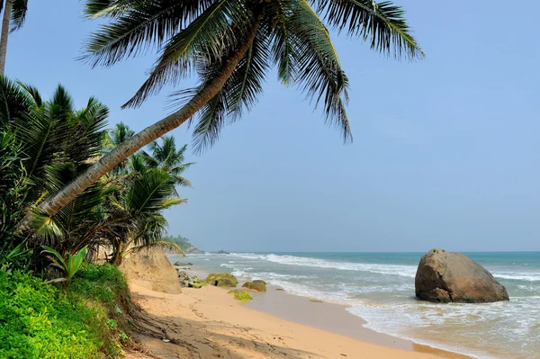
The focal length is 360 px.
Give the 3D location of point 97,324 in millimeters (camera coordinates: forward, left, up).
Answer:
(4715, 2233, -1877)

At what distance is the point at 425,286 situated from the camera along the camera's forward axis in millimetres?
14984

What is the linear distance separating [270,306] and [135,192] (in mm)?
8105

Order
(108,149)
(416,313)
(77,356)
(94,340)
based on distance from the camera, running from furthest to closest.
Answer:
(108,149) → (416,313) → (94,340) → (77,356)

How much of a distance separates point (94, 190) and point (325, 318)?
8.34m

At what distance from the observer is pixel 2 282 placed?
4.21 meters

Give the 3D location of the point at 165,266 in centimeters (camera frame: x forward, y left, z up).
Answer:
(1517, 437, -364)

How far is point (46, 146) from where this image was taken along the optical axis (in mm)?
5875

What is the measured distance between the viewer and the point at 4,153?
5.05 metres

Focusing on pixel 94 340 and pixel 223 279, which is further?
pixel 223 279

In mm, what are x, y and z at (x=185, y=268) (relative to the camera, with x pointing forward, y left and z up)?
(35844, 8288, -8776)

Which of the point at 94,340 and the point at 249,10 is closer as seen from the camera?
the point at 94,340

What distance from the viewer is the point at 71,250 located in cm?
700

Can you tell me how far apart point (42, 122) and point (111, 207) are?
11.0ft

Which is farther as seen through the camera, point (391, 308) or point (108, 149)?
point (108, 149)

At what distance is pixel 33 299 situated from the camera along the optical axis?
4.30 meters

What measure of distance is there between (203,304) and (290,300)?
14.5 feet

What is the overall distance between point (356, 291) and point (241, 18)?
52.4 feet

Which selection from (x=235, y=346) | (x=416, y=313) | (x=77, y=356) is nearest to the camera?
(x=77, y=356)

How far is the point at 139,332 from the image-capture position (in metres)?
6.52

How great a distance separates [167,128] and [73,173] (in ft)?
5.65

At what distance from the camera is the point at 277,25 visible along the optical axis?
22.2 feet

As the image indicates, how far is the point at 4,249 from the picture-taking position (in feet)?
16.7
